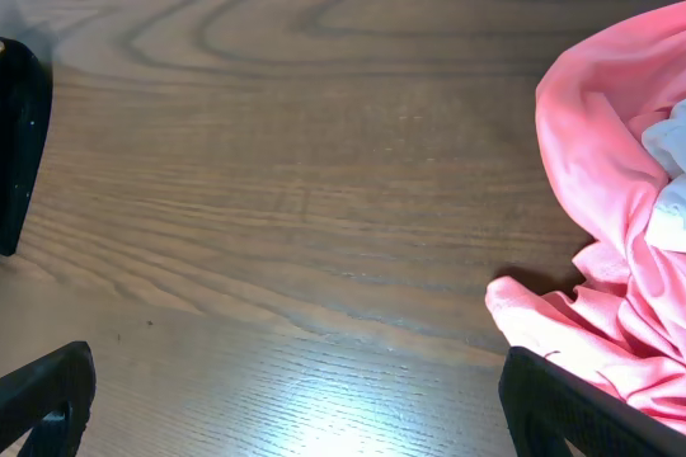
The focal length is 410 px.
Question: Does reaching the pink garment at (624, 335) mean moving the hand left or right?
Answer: Right.

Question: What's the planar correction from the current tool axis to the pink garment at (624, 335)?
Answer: Right 17.0 centimeters and down 6.9 centimeters.

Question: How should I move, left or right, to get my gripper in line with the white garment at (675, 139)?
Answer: Right.

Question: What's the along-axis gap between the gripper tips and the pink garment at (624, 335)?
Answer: About 9.9 centimeters.

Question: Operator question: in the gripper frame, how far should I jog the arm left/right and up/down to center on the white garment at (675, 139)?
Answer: Right 18.5 centimeters and up 2.7 centimeters.

